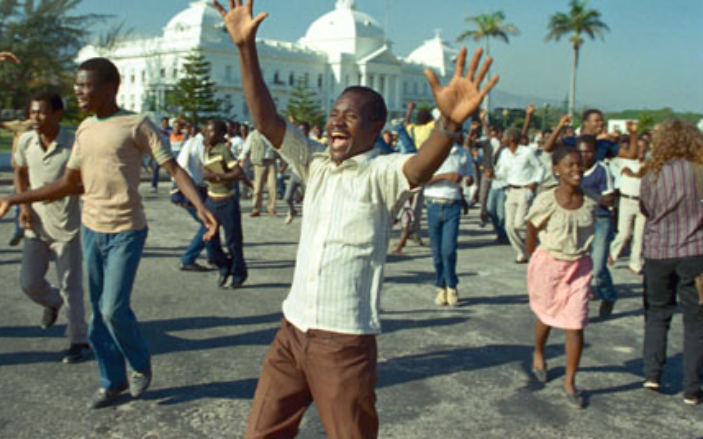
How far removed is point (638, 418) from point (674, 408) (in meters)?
0.37

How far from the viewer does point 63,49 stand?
3731 centimetres

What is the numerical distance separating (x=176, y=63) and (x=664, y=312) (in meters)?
71.8

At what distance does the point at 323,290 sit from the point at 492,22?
7145 centimetres

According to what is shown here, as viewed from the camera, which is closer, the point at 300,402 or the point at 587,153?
the point at 300,402

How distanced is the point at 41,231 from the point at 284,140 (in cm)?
302

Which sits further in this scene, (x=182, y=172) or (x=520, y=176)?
(x=520, y=176)

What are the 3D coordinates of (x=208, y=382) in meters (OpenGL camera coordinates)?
(-0.92, -1.05, -4.58)

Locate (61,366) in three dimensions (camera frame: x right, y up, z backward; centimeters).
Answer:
(-197, -100, -475)

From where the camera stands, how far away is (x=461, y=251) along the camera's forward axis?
1066 cm

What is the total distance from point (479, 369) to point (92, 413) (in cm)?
264

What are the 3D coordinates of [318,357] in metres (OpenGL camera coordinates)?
(-0.12, -0.49, -2.54)

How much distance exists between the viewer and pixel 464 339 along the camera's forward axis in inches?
231

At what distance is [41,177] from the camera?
5.12 m

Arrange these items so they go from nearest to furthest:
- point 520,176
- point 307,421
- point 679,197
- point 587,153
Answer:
point 307,421 < point 679,197 < point 587,153 < point 520,176

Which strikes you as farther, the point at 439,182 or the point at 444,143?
the point at 439,182

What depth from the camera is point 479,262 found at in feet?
31.6

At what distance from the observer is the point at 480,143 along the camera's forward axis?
41.4 ft

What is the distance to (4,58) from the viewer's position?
15.1 feet

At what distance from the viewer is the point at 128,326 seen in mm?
4078

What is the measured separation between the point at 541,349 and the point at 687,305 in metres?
0.97

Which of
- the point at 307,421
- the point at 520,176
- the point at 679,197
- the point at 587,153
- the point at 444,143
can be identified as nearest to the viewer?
the point at 444,143

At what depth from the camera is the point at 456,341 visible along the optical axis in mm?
5815
